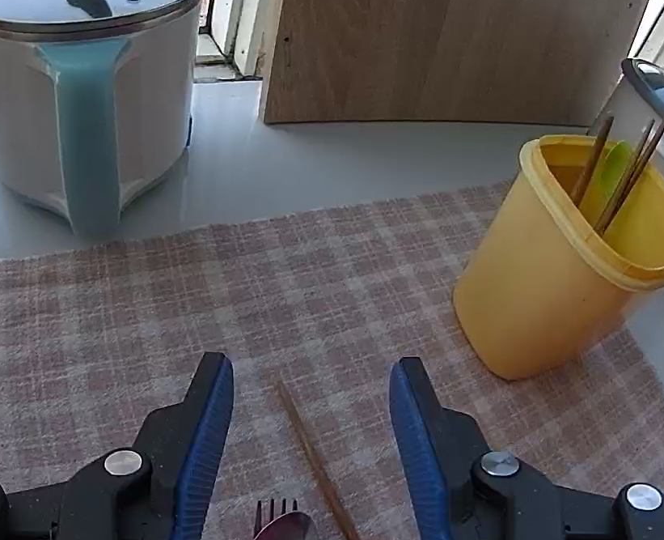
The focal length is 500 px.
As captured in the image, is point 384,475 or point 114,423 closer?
point 114,423

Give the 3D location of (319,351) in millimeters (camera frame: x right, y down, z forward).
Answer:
(-7, 52, 313)

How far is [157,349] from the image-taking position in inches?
11.08

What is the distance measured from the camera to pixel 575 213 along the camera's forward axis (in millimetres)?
239

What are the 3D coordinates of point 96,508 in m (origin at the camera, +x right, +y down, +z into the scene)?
(-0.036, 0.037, 0.064)

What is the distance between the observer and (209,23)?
0.478 m

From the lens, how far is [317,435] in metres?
0.278

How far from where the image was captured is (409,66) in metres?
0.471

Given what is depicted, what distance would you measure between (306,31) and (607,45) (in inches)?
18.19

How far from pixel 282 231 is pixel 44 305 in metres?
0.179

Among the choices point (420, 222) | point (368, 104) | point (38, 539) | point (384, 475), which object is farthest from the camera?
point (368, 104)

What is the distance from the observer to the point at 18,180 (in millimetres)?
290

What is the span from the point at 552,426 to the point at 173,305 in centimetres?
27.5

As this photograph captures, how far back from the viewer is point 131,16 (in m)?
0.232

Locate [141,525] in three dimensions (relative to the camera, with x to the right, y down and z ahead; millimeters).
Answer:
(-29, 40, 66)

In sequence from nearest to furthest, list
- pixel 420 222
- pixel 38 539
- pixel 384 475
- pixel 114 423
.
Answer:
1. pixel 38 539
2. pixel 114 423
3. pixel 384 475
4. pixel 420 222

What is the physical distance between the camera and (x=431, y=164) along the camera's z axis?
0.481m

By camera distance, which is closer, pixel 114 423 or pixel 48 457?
pixel 48 457

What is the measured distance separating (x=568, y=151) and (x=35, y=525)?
34.2 cm

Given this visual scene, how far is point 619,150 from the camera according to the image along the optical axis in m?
0.316

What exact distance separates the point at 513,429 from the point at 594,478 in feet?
0.259

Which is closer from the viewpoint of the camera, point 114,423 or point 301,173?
point 114,423

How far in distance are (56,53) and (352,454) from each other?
0.276 meters
